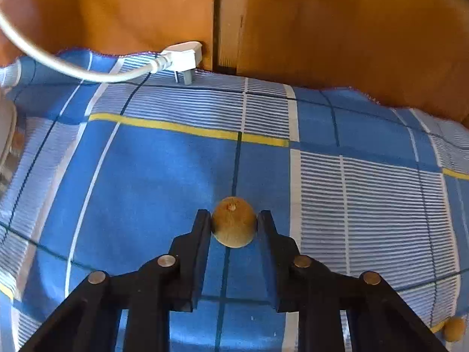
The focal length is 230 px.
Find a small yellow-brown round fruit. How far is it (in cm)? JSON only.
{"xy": [233, 222], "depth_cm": 11.2}
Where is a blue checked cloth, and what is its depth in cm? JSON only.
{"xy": [159, 180], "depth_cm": 14.2}
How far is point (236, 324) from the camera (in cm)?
10.3
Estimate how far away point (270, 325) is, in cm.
10.4
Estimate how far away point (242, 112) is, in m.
0.177
